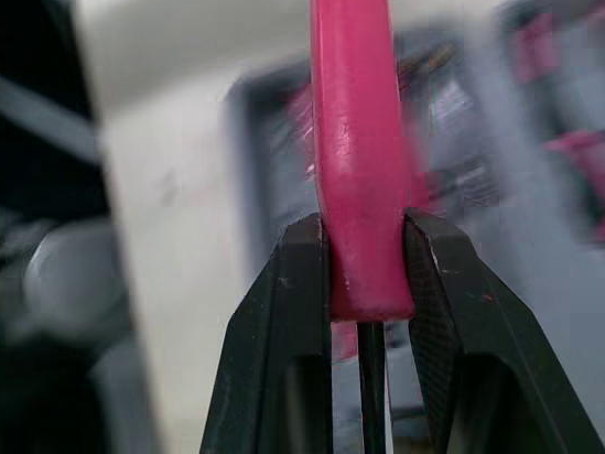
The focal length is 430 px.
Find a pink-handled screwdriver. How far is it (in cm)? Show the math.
Pixel: (350, 114)
Edges: (321, 214), (404, 208)
Apparent size = √((404 - 321)² + (214 - 208)²) = 83 px
Physical size ≈ 1.8 cm
Distance = focal length × physical size / apparent size = 430 × 1.8 / 83 = 9.3 cm
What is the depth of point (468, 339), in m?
0.060
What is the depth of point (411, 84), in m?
0.203
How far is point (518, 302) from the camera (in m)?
0.066
